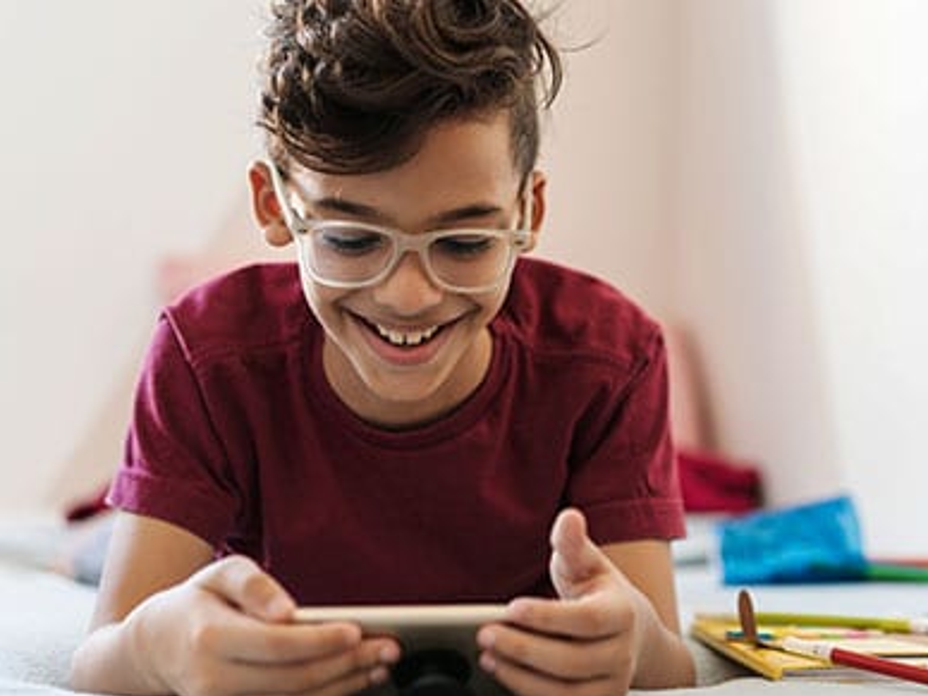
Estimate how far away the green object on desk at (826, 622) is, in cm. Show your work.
Edges: (756, 618), (912, 625)
True span ≈ 12.4 cm
Apparent span = sqrt((912 - 756)^2 + (625 - 618)^2) = 156 px
Focal length ≈ 1850 px
Depth = focal length * true span / apparent span = 1850 * 12.4 / 156 = 147.1 cm
